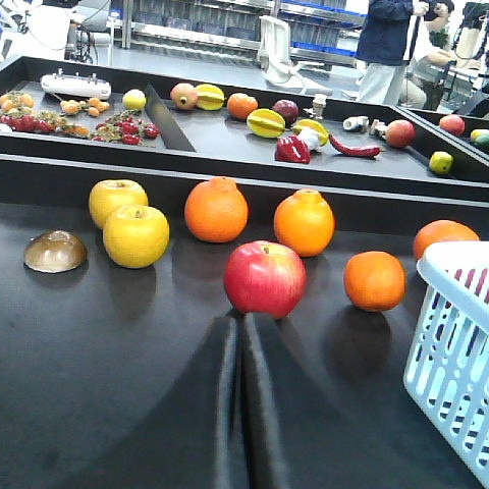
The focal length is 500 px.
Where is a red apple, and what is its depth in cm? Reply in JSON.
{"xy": [400, 132], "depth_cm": 144.0}
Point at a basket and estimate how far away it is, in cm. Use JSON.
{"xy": [487, 377], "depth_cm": 40.3}
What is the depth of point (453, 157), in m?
1.308
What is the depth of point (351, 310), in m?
0.646
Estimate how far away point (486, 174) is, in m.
1.183
